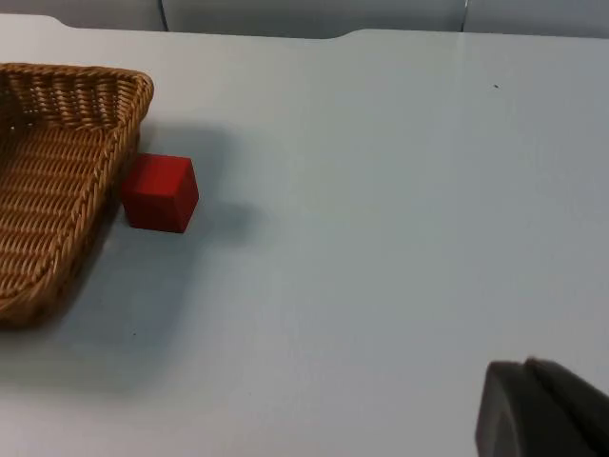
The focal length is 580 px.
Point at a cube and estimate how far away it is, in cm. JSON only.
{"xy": [160, 192], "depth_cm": 48.8}
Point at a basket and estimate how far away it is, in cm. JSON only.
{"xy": [56, 171], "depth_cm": 56.8}
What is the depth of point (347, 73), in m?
0.687
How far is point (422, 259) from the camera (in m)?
0.495
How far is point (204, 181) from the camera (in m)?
0.570
